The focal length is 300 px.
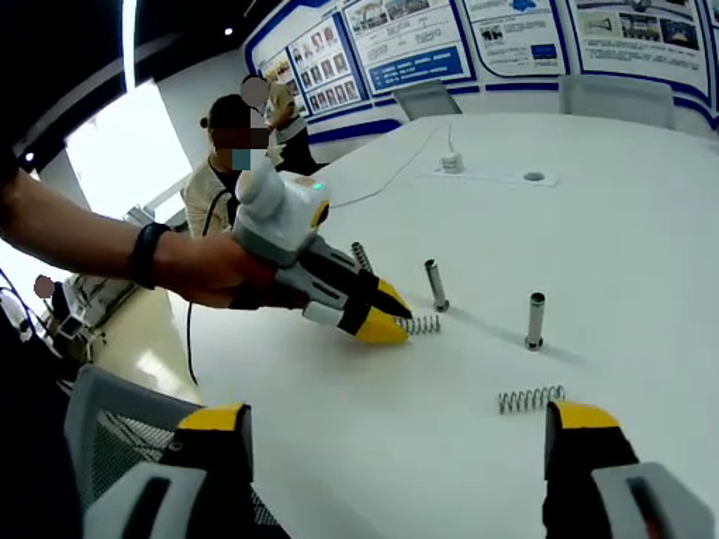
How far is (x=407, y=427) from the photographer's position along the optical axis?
0.209 metres

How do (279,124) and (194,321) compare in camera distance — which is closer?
(194,321)

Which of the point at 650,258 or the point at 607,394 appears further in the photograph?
the point at 650,258

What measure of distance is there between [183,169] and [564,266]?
15.263ft

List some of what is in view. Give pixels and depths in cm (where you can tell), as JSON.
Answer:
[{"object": "loose spring", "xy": [532, 401], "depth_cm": 18.1}, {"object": "white worktop", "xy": [676, 242]}]

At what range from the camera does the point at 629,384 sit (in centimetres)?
14.5

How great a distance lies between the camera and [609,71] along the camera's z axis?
1028 mm

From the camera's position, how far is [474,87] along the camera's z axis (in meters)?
1.891

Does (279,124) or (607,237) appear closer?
(607,237)

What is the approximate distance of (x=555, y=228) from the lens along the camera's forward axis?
1.053 feet

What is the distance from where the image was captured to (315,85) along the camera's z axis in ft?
10.099

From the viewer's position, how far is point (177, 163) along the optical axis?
3.558 m

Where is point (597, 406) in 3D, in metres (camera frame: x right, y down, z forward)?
(0.173, 0.105, 0.150)

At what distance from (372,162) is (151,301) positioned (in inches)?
126.63

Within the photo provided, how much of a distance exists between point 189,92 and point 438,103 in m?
3.941

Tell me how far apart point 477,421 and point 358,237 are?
0.347m

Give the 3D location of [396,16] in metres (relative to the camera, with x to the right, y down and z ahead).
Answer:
(0.220, -2.178, 1.841)

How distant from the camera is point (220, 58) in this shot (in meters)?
3.432
